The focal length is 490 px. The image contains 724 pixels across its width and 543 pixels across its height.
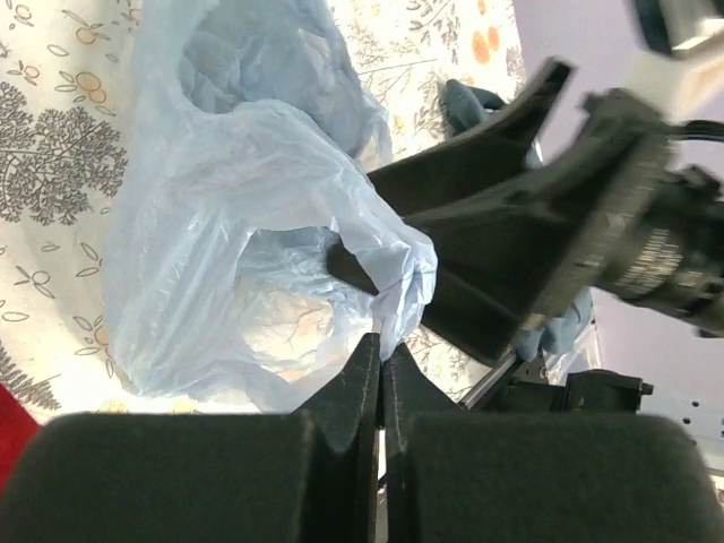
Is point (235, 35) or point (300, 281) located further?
point (235, 35)

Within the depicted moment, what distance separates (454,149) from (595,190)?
0.10 m

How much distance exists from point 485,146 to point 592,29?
20.62 inches

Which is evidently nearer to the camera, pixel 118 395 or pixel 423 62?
pixel 118 395

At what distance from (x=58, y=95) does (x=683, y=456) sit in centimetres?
29.7

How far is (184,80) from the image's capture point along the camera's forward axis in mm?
224

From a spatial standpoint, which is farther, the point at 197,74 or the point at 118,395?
the point at 118,395

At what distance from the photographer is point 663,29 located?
15.6cm

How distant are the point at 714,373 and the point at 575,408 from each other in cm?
36.5

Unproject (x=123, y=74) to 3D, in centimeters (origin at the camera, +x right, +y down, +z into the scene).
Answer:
(-13.0, -10.8, 27.4)

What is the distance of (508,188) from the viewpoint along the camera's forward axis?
0.16 m

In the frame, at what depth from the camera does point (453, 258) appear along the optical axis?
17.9 centimetres

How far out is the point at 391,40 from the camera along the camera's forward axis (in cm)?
43.9

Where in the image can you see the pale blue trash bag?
[238,204]

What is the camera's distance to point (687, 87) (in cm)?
15.7

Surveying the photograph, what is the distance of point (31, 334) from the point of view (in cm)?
23.8

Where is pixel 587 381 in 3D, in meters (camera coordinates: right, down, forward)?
(0.219, 0.107, 0.456)

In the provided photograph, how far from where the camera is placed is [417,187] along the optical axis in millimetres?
249
